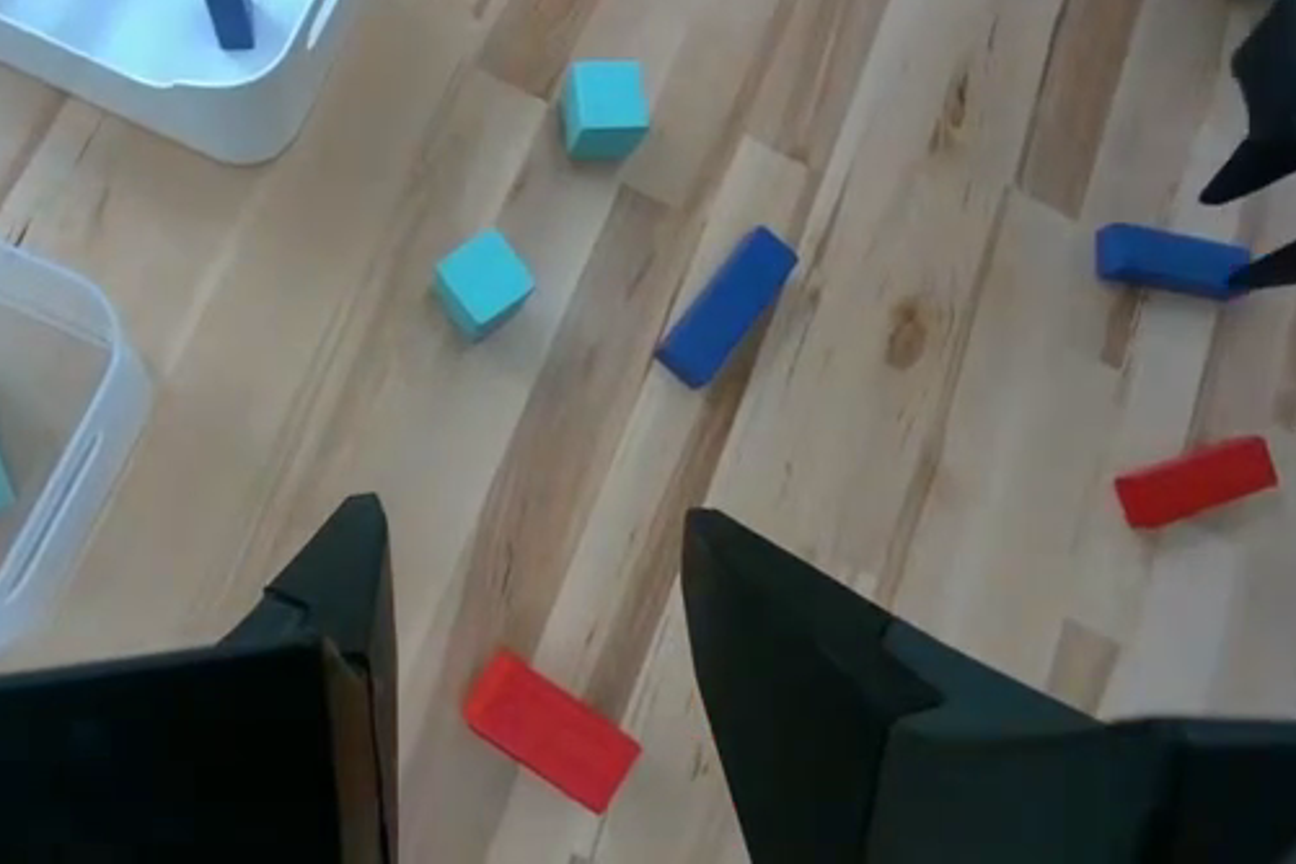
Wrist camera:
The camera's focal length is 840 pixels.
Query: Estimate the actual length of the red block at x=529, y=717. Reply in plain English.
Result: At full length, the red block at x=529, y=717 measures close to 6.5 cm.
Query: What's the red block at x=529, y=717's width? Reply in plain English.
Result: The red block at x=529, y=717 measures 2.9 cm across.
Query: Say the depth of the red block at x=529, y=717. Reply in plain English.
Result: The red block at x=529, y=717 appears at a camera distance of 31.2 cm.
